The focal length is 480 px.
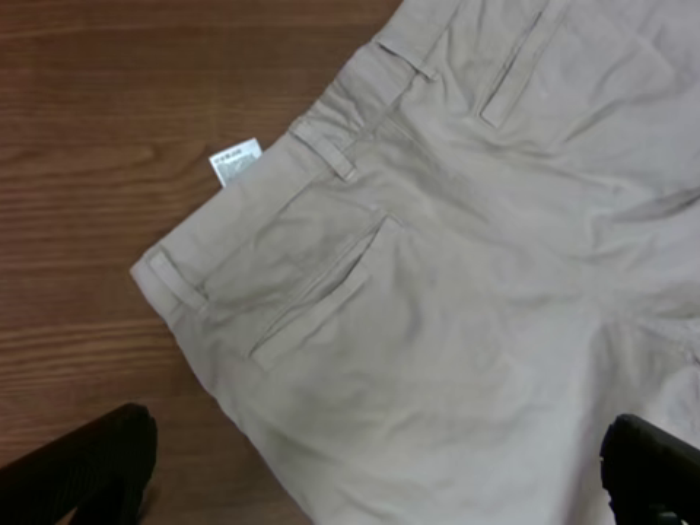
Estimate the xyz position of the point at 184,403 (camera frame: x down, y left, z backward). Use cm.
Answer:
(9.9, 11.5, -34.0)

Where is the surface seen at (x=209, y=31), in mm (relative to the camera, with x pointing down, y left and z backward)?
(-173, 105, -362)

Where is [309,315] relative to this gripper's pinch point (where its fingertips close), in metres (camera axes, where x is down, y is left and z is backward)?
(0.005, 0.034, -0.253)

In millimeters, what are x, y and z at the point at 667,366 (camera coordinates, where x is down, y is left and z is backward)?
(85, -258, -365)

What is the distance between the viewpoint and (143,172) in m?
0.350

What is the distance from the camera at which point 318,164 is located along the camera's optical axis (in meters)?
0.357

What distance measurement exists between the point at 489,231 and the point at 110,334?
0.286 meters

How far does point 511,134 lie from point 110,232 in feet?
1.014

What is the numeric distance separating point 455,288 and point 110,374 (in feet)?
0.832

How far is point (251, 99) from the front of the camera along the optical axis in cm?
36.1

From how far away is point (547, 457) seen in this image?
1.169 ft

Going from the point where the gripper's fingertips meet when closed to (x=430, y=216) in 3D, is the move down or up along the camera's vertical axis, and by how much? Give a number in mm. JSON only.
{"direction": "up", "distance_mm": 69}

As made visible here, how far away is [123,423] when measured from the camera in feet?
0.287

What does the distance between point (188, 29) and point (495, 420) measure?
375 millimetres

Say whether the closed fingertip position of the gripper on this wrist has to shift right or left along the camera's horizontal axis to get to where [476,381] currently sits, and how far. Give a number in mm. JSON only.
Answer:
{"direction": "right", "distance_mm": 91}

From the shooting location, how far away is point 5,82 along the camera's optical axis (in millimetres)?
348

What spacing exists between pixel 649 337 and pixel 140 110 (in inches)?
17.01

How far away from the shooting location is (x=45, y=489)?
0.225 ft

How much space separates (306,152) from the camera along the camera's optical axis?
0.358 metres

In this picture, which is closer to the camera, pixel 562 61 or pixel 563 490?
pixel 563 490

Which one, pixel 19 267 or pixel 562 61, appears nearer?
pixel 19 267

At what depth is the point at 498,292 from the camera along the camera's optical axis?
1.183 ft

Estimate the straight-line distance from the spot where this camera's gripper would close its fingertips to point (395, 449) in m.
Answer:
0.276

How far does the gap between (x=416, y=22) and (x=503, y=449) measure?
343 mm
